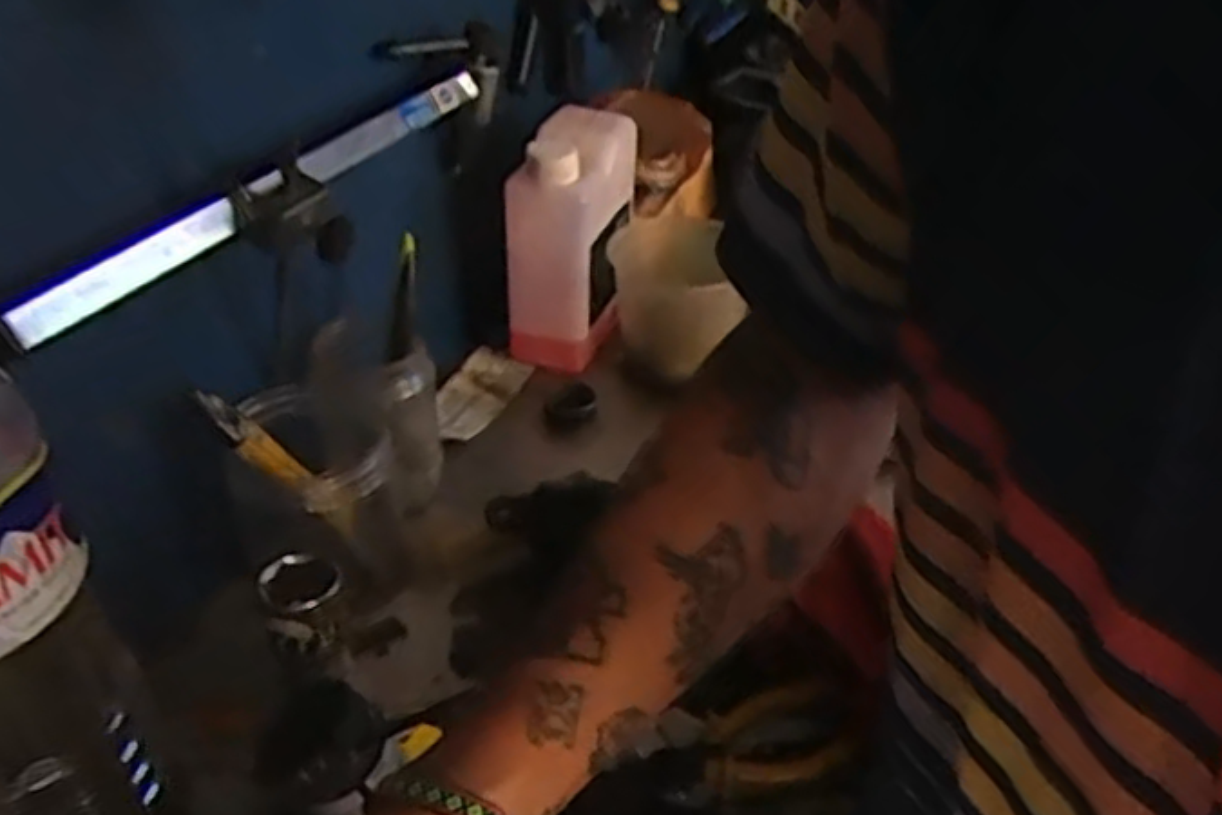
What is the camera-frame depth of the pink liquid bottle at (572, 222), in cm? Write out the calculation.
Edges: (582, 106), (543, 368)
Real span across the view ~ 20.9 cm
Span in pixels = sqrt((582 - 543)**2 + (368 - 106)**2) = 265 px
Focal length ~ 1040 px
Distance from the camera = focal length * real span / span in pixels = 1040 * 20.9 / 265 = 82.0 cm
